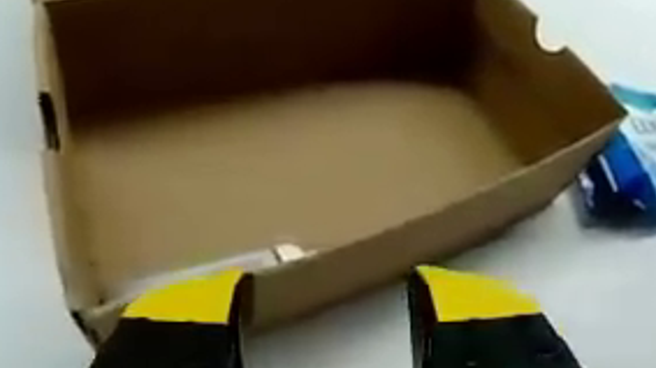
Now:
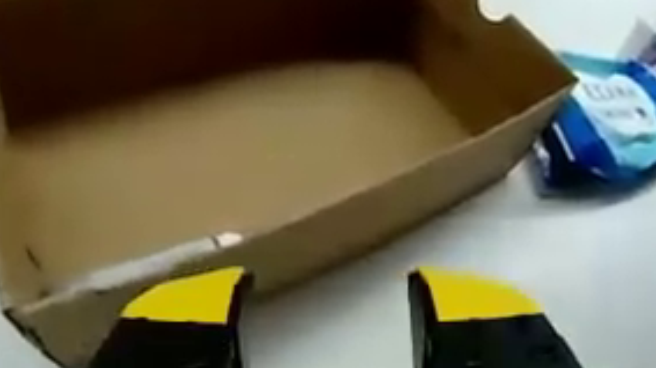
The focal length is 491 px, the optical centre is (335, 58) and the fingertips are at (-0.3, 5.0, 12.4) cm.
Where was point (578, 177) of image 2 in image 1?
[620, 207]
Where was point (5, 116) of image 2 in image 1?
[69, 118]
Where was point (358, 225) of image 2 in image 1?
[409, 245]
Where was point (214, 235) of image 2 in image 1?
[274, 247]
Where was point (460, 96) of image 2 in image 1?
[515, 123]
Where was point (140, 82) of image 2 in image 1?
[202, 91]
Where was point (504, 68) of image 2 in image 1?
[558, 98]
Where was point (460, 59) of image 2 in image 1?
[516, 87]
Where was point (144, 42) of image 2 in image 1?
[210, 53]
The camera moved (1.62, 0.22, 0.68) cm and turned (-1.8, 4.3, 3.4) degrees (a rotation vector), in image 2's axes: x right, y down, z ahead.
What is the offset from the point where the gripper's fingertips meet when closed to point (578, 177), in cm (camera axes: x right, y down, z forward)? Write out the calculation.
Same point in image 1: (620, 207)
Lens distortion: too large to triangulate
Depth ≈ 30.8 cm
Right of the camera ≈ 17.1 cm
Down from the camera ≈ 8.4 cm
Offset = (right, down, depth) − fingertips = (17.1, 8.4, 30.8) − (-0.3, 5.0, 12.4) = (17.4, 3.4, 18.4) cm
Between the fingers? no
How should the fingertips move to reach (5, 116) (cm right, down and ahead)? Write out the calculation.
Same point in image 1: (69, 118)
Lens distortion: too large to triangulate
Depth ≈ 23.0 cm
Right of the camera ≈ -18.6 cm
Down from the camera ≈ 3.3 cm
Offset = (right, down, depth) − fingertips = (-18.6, 3.3, 23.0) − (-0.3, 5.0, 12.4) = (-18.3, -1.7, 10.6) cm
Between the fingers? no
